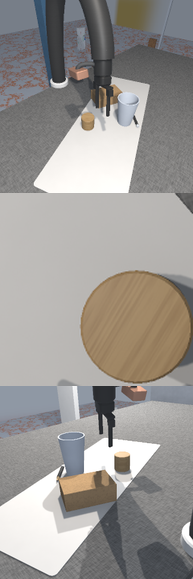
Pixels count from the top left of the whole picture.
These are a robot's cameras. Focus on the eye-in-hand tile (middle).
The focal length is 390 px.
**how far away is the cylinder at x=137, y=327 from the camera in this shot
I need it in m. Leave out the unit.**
0.156

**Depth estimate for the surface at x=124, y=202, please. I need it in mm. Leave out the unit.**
203

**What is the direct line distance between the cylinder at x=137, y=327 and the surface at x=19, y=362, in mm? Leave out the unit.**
89

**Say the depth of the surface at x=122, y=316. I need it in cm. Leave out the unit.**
15.7

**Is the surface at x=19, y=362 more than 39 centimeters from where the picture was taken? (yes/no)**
no

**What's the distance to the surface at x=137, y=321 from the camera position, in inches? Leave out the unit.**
6.2

